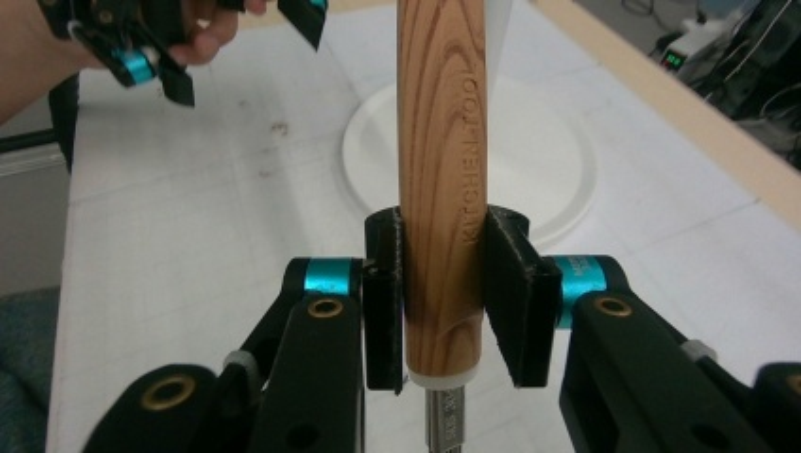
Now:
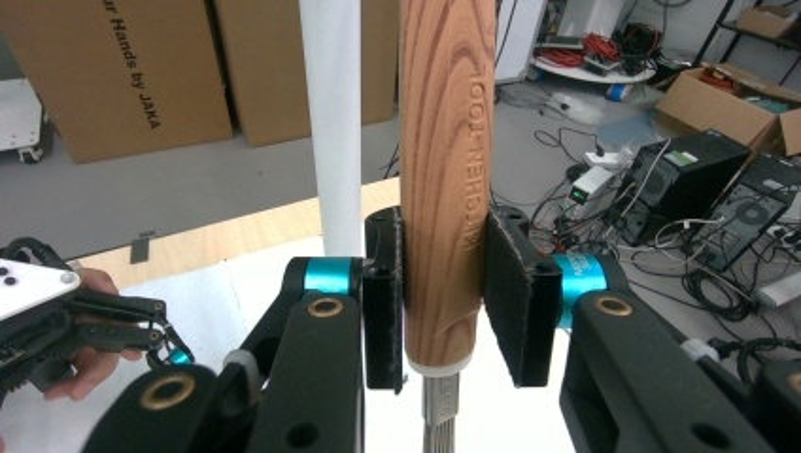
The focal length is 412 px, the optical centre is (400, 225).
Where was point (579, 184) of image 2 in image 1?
[675, 46]
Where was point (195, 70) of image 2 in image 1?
out of view
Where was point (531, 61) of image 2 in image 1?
out of view
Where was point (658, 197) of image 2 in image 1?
[778, 54]
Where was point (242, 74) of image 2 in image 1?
out of view
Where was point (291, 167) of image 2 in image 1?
hidden
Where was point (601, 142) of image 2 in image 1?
[704, 7]
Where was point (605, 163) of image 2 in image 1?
[707, 29]
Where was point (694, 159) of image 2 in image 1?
out of view
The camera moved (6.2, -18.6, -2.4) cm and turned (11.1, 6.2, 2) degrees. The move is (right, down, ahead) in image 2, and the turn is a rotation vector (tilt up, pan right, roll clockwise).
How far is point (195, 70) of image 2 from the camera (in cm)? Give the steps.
In image 1: out of view, so can't triangulate
Depth ~ 161.7 cm
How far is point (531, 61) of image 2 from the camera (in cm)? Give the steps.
In image 1: out of view, so can't triangulate
Depth ~ 249.7 cm
